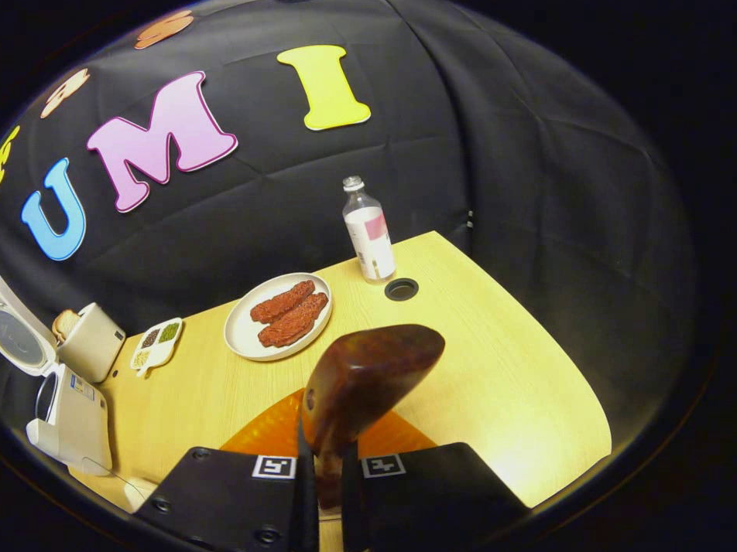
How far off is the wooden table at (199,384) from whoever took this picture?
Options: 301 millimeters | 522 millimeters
301 millimeters
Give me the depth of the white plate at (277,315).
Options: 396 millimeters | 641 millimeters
396 millimeters
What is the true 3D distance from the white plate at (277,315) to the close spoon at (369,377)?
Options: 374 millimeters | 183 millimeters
374 millimeters
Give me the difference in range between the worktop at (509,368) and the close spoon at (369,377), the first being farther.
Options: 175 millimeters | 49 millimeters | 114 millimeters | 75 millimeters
175 millimeters
